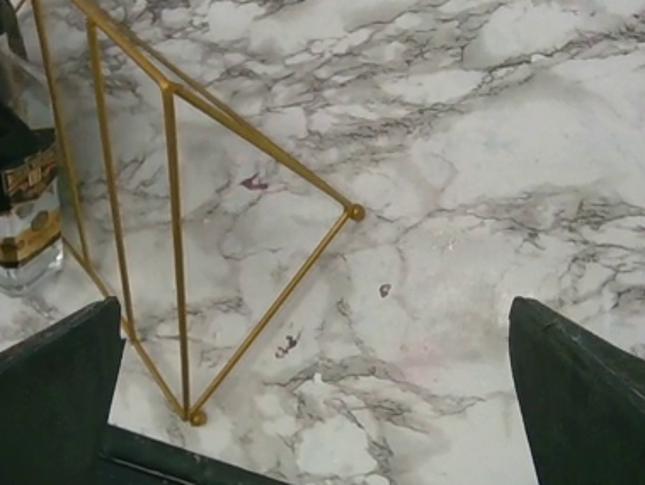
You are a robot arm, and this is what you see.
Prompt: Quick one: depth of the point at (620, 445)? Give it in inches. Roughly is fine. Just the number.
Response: 3

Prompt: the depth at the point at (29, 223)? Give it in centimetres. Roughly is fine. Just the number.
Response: 54

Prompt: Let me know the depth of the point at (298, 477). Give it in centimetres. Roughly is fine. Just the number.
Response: 45

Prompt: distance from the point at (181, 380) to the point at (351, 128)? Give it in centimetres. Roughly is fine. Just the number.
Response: 23

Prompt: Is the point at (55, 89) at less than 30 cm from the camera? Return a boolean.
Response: False

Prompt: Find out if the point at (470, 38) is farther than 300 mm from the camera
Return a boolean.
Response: True

